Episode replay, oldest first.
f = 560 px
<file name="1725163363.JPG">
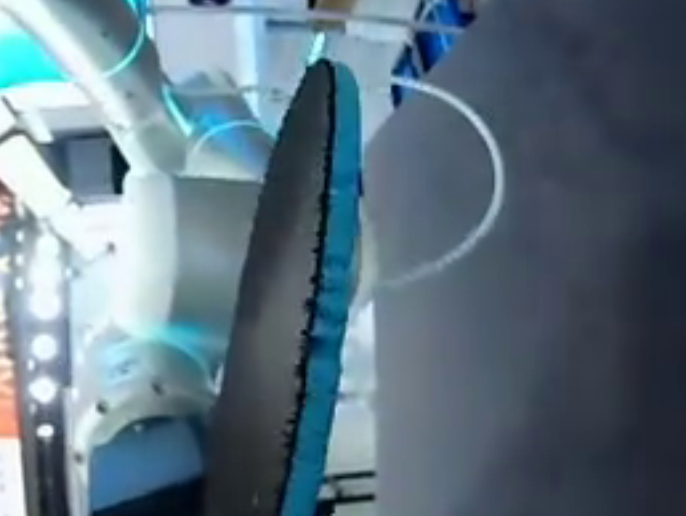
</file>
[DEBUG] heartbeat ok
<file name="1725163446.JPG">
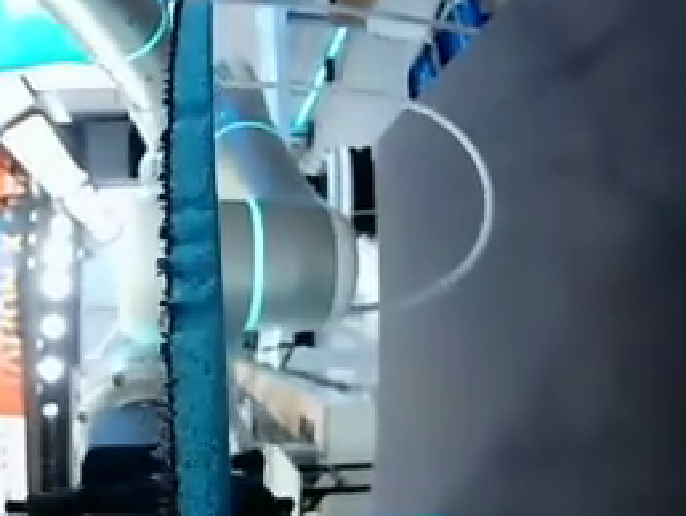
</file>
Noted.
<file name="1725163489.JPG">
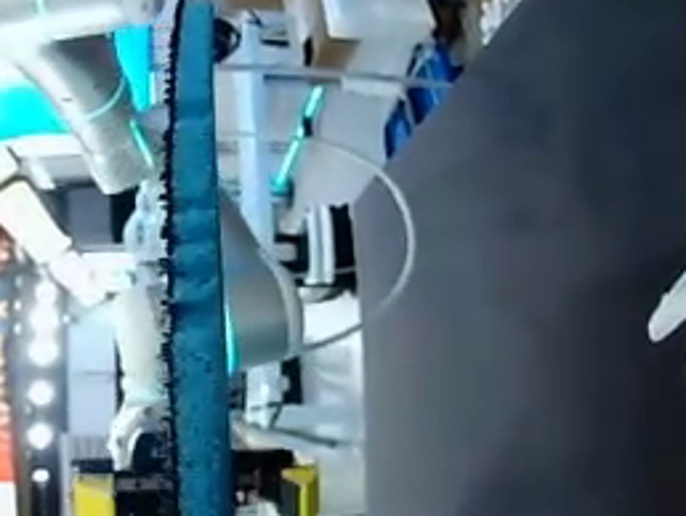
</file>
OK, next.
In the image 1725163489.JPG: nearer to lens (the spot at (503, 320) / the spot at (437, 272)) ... The spot at (503, 320)
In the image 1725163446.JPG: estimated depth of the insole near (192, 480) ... 6.5 centimetres
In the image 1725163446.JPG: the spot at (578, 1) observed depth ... 48.4 centimetres
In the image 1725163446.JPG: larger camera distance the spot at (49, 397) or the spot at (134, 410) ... The spot at (49, 397)
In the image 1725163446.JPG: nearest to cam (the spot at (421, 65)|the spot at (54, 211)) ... The spot at (421, 65)
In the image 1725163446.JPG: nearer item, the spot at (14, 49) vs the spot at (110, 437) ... The spot at (110, 437)
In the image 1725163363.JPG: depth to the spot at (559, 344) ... 52.1 centimetres
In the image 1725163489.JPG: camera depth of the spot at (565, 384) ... 51.0 centimetres
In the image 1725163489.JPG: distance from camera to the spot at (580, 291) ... 49.5 centimetres
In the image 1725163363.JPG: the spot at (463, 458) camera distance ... 68.9 centimetres
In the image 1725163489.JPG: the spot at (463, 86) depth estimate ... 70.5 centimetres
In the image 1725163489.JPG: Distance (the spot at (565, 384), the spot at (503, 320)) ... 13.0 centimetres
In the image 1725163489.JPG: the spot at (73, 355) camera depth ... 602.6 centimetres
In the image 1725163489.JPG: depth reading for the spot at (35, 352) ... 571.7 centimetres
